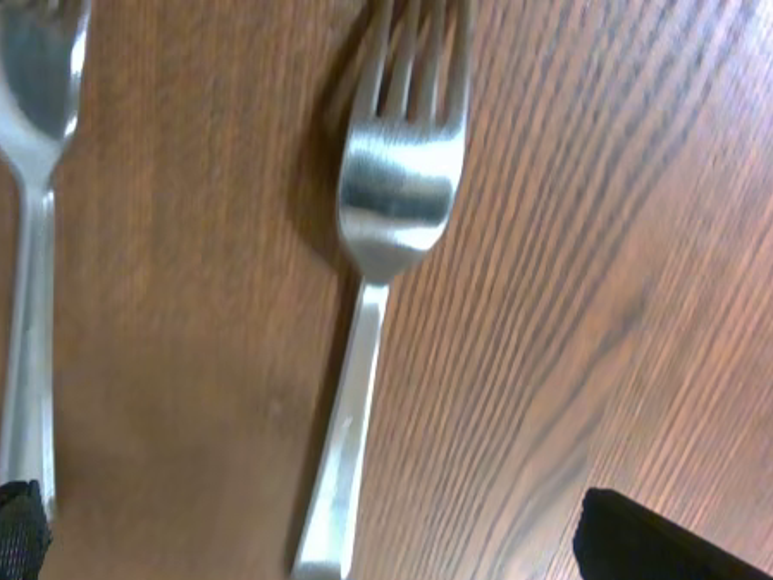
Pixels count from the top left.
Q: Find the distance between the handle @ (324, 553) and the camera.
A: 18.7 centimeters.
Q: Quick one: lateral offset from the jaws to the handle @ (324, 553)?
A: Right by 0.6 centimeters.
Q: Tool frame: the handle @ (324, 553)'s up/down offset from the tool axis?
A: Down by 8.2 centimeters.
